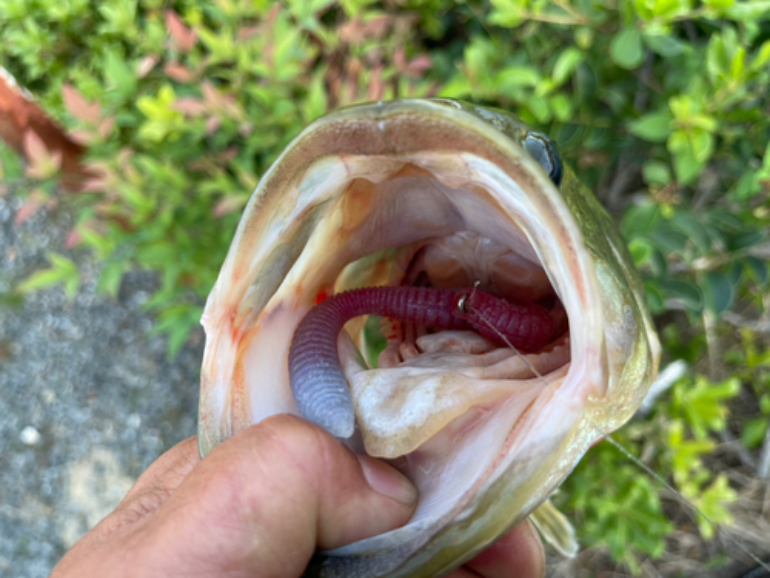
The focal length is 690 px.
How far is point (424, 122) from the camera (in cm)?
15.7
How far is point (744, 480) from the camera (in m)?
0.462
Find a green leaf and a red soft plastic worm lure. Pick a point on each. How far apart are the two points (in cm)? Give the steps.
Green leaf: pixel (54, 276), depth: about 33.7 cm
Red soft plastic worm lure: pixel (402, 305), depth: about 20.3 cm
Difference in the image plane: about 16.8 cm
Depth difference = 33.7 - 20.3 = 13.4 cm
Straight-line distance = sqrt(difference in the image plane^2 + depth difference^2) = sqrt(16.8^2 + 13.4^2) = 21.5 cm
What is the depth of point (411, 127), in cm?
15.8
